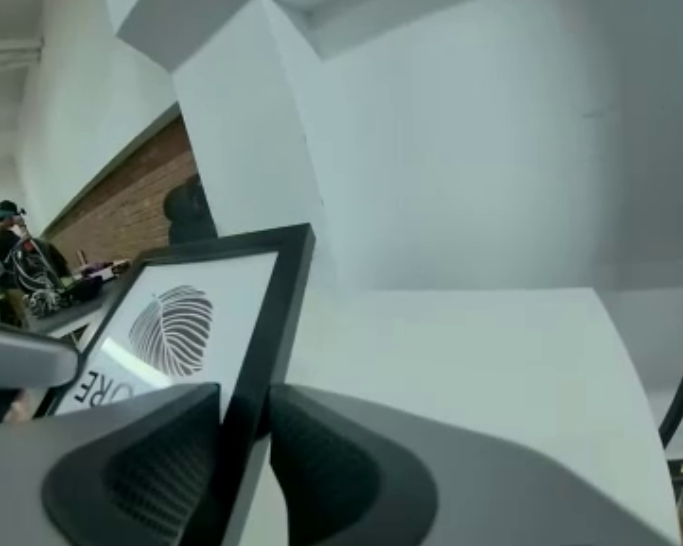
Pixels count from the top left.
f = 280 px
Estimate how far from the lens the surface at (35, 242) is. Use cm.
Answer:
92.8
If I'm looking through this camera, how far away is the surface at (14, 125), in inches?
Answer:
70.1
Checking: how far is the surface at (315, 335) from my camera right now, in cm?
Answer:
51.6
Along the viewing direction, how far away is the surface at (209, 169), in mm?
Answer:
733
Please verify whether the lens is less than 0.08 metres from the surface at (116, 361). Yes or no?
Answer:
No
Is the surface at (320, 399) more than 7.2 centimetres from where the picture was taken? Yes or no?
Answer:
Yes
